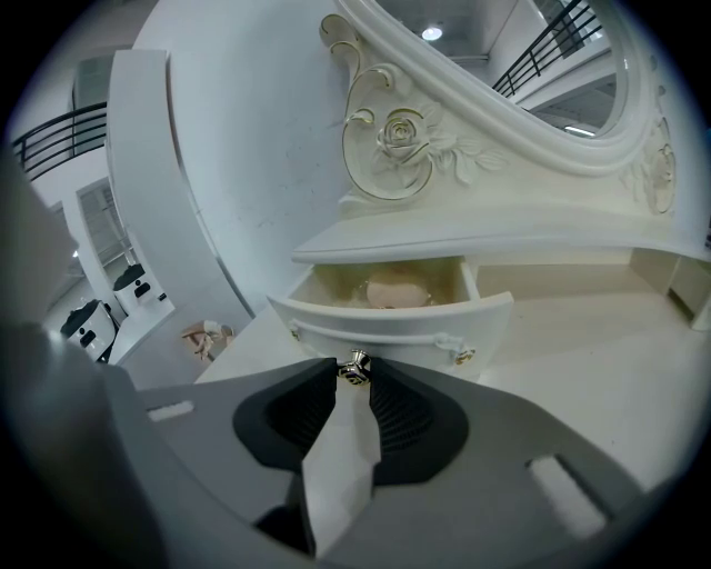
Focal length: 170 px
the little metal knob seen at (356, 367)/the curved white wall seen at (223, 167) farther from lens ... The curved white wall.
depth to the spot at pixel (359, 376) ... 100 mm.
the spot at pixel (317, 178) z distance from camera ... 297 mm.
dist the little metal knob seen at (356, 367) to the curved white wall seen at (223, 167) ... 607 mm.
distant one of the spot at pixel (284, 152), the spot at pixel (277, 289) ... The spot at pixel (277, 289).
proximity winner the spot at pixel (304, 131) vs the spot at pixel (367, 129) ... The spot at pixel (367, 129).
